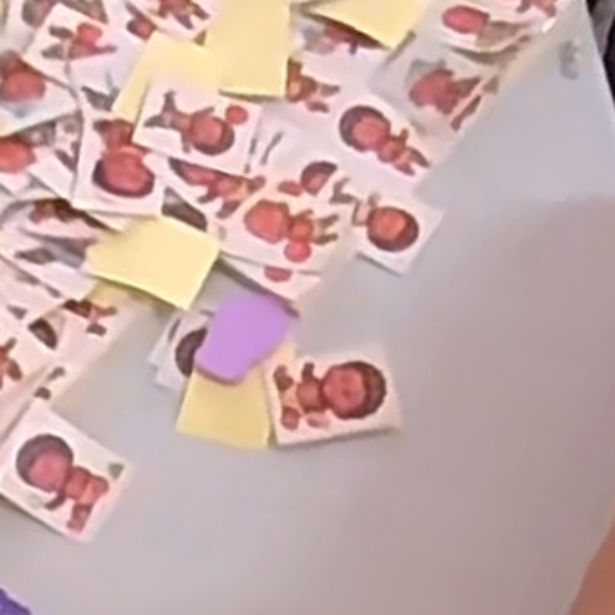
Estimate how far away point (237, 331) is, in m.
0.467
